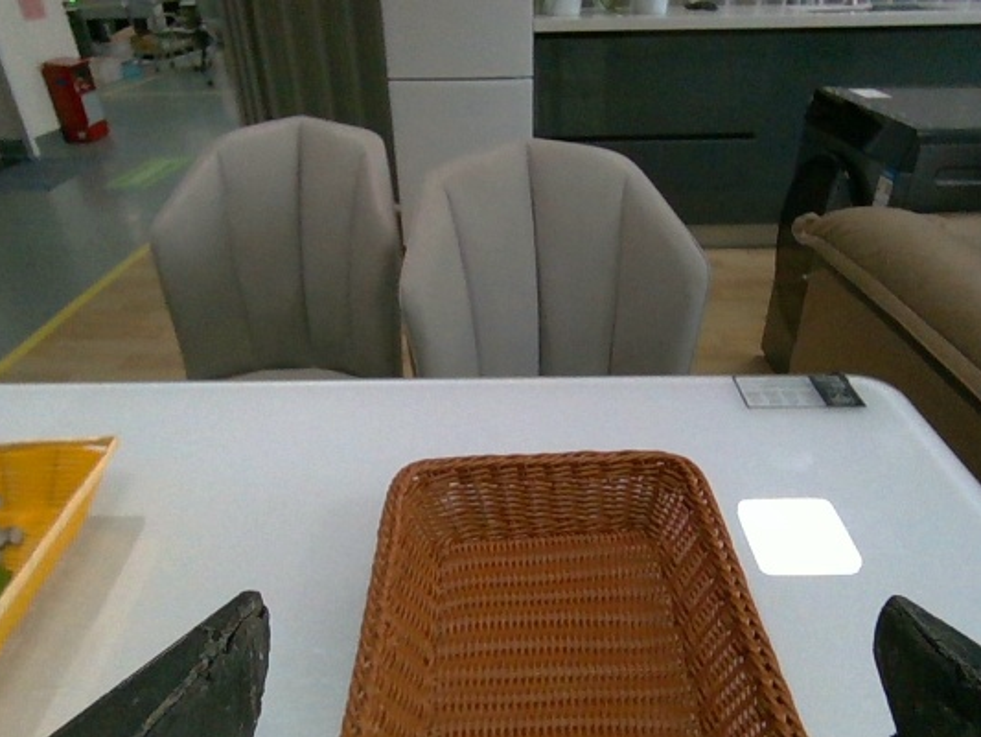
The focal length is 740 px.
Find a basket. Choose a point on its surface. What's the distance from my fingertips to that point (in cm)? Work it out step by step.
Where the fingertips would meet: at (569, 615), depth ≈ 10.0 cm
Basket: at (571, 713), depth ≈ 46.7 cm
Ahead = object depth - fingertip depth = 46.7 - 10.0 = 36.7 cm
Right of the fingertips ≈ 3.0 cm
Down from the fingertips ≈ 14.6 cm
Straight-line distance = sqrt(ahead^2 + right^2 + down^2) = sqrt(36.7^2 + 3.0^2 + 14.6^2) = 39.6 cm
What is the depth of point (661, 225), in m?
1.049
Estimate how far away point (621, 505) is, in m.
0.602
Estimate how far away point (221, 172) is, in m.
1.330
